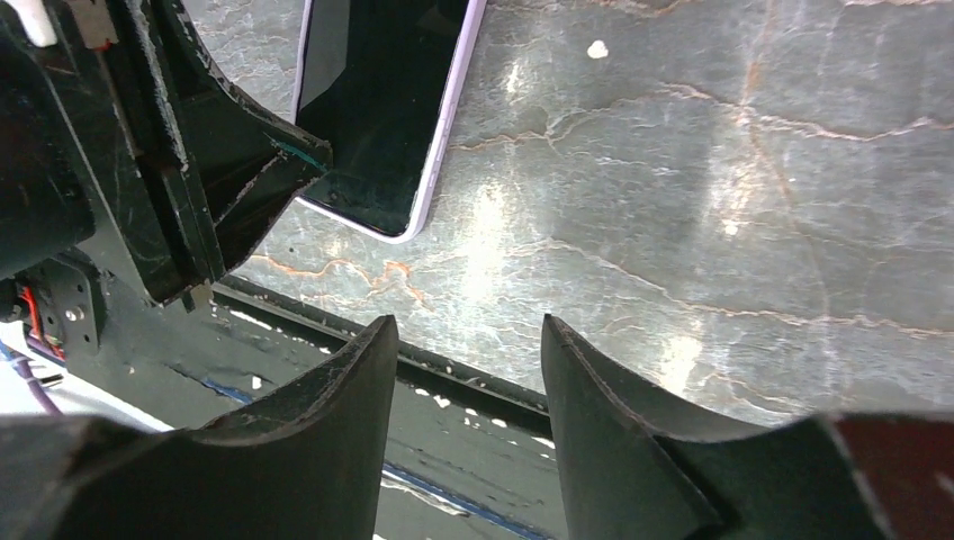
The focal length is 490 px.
If I wanted my jaws lined up with the phone at pixel <386, 50>, how far would I slide sideways?
=> Best guess: 3.3 centimetres left.
How far forward is the phone at pixel <386, 50>, measured from the fingertips along where the gripper points?
=> 11.5 centimetres.
